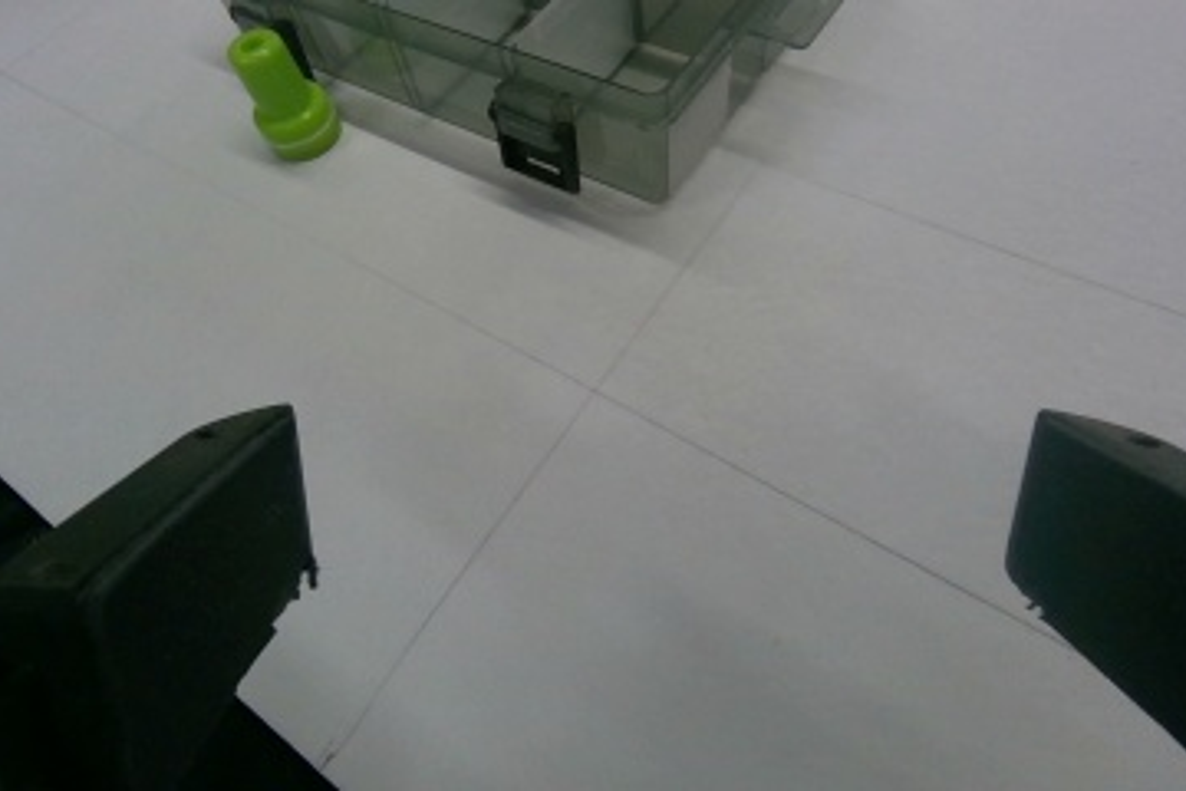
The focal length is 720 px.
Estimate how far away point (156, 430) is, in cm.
20.4
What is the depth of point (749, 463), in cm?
17.7
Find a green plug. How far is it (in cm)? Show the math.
Location: (294, 117)
Edge pixels: (255, 116), (301, 78)
Size in pixels = √((301 - 255)² + (116 - 78)²) = 60 px
Actual size ≈ 2.0 cm
Distance = focal length · actual size / size in pixels = 720 · 2.0 / 60 = 24.0 cm
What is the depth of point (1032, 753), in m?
0.141
